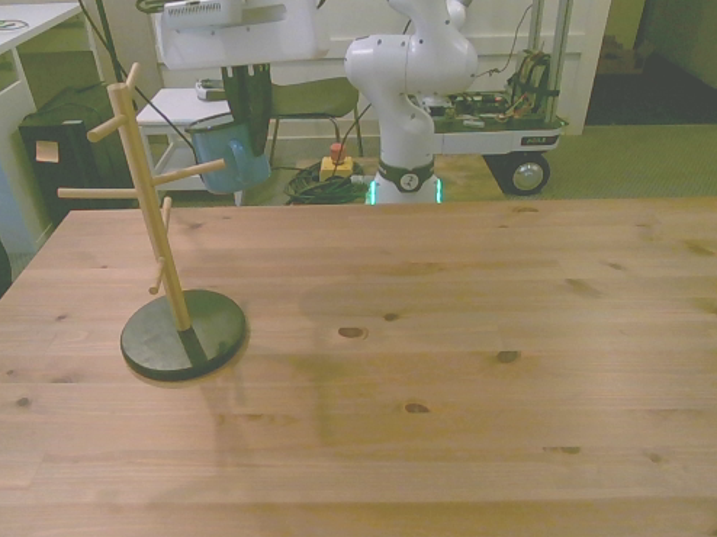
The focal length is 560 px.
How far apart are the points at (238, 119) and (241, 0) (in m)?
0.12
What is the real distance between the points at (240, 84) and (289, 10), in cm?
10.3
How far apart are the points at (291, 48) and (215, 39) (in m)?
0.09
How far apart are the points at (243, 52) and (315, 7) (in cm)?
9.3
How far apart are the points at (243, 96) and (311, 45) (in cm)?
10.8
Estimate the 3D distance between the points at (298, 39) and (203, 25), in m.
0.12
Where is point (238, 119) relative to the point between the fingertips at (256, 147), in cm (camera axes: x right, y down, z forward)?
-1.8, -2.8, -1.7
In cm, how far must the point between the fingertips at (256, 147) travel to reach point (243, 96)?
6.0
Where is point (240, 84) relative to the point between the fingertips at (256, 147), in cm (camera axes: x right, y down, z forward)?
-1.3, -6.3, -3.5
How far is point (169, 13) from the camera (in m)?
0.61
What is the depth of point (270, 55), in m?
0.58
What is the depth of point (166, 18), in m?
0.62
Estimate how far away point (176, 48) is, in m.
0.63
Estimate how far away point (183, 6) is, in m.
0.60
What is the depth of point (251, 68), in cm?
60.4
